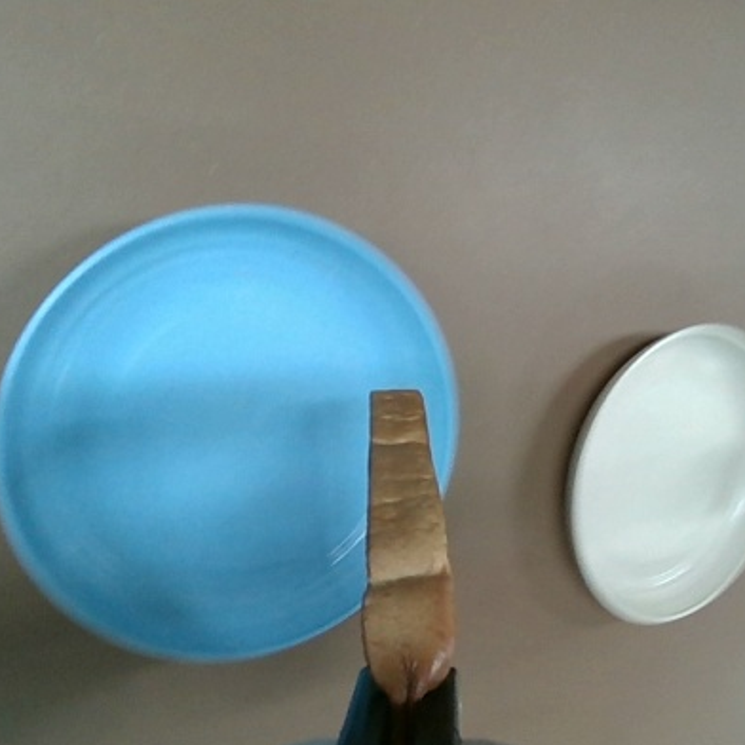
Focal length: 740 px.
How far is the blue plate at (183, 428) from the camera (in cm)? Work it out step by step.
Real size ≈ 20.3 cm
Edges: (81, 621), (356, 236)
Apparent size = √((356 − 81)² + (621 − 236)²) = 473 px
Depth = focal length × real size ÷ apparent size = 740 × 20.3 ÷ 473 = 31.8 cm
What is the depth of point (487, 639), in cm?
45.0
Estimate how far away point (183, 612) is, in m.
0.332
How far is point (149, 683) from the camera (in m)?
0.341
